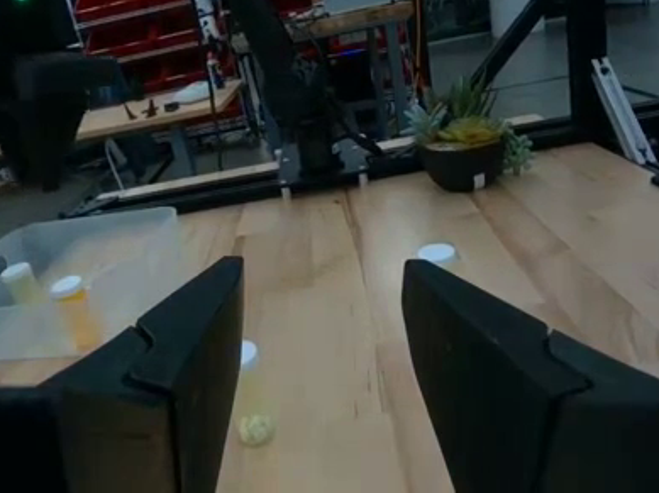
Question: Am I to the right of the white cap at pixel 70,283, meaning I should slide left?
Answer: Yes.

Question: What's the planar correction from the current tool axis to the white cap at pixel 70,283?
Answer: It's 19.4 cm left and 17.8 cm down in the gripper's frame.

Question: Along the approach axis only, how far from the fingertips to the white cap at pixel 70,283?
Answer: About 31.8 cm along the axis.

